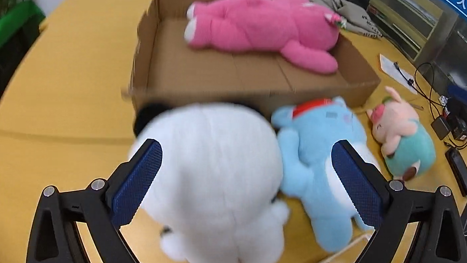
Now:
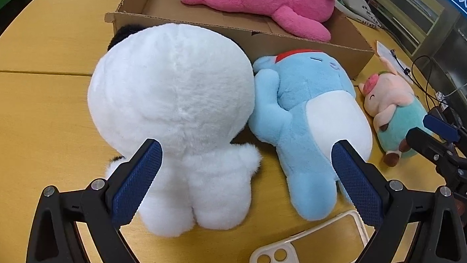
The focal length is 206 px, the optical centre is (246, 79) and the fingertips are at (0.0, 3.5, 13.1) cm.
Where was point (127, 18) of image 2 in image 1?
[147, 98]
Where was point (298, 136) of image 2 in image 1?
[320, 191]
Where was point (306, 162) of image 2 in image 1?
[327, 212]
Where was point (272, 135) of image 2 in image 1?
[298, 192]
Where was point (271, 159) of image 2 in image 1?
[297, 207]
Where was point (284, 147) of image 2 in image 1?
[309, 201]
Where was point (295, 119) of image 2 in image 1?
[316, 176]
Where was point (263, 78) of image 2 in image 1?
[285, 141]
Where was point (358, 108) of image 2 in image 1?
[368, 152]
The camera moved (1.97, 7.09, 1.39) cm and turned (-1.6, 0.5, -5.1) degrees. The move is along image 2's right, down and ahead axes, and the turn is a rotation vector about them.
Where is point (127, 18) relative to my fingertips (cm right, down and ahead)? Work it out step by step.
In image 1: (147, 98)
Lens distortion: too large to triangulate
Depth ≈ 19.3 cm
Right of the camera ≈ -13.2 cm
Down from the camera ≈ -6.7 cm
From the fingertips = (right, down, depth) - fingertips = (-13.2, -6.7, 19.3) - (0.0, 3.5, 13.1) = (-13.2, -10.2, 6.2) cm
If I closed now, would that point be between the fingertips? no
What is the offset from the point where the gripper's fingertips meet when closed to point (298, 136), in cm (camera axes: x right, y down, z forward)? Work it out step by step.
In image 1: (320, 191)
Lens distortion: too large to triangulate
Depth ≈ 17.9 cm
Right of the camera ≈ 4.7 cm
Down from the camera ≈ 5.2 cm
From the fingertips = (right, down, depth) - fingertips = (4.7, 5.2, 17.9) - (0.0, 3.5, 13.1) = (4.7, 1.7, 4.8) cm
If I closed now, would that point be between the fingertips? no
